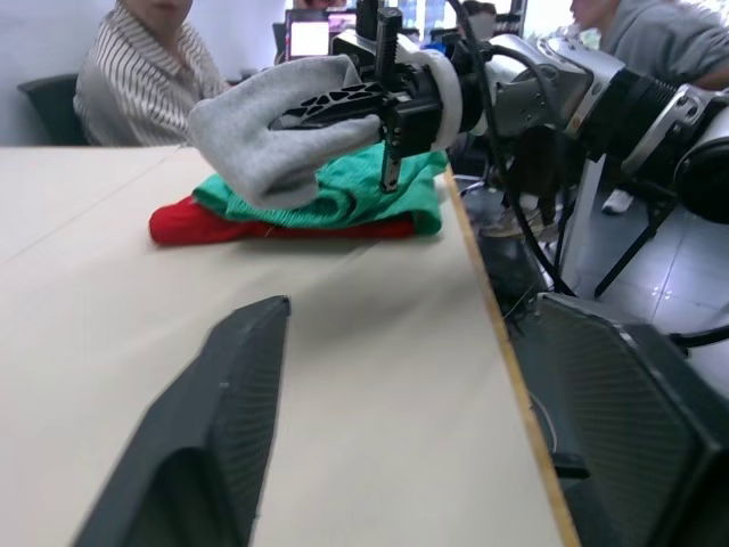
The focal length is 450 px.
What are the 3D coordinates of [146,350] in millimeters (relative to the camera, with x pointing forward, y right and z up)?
(265, -130, -47)

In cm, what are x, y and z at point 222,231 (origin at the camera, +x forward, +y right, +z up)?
(39.4, -12.6, 3.5)

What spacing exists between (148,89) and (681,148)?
912mm

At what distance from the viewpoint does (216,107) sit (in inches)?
9.54

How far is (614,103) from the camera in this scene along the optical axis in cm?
28.9

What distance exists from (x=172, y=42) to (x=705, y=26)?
50.27 inches

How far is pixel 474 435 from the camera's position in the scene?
21.0cm

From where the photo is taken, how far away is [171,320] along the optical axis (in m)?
0.292

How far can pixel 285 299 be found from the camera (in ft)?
0.325

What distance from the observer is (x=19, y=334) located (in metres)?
0.281

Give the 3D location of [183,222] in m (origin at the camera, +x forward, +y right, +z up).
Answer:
(0.392, -0.159, 0.043)

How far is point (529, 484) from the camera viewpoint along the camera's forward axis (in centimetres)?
18.8

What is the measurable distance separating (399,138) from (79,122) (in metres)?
0.908

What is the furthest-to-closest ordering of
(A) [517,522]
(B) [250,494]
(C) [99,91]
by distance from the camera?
(C) [99,91], (A) [517,522], (B) [250,494]

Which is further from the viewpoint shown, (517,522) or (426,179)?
(426,179)

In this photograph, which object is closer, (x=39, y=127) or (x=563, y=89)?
(x=563, y=89)

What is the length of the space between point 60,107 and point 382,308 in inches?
35.63

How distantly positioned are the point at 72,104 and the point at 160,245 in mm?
703

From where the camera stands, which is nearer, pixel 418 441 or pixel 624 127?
pixel 418 441

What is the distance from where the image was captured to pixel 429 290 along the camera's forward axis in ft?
1.057

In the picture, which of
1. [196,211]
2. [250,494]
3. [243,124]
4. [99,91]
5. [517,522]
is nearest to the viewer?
[250,494]

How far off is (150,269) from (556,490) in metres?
0.319

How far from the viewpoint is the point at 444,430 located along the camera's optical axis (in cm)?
21.2
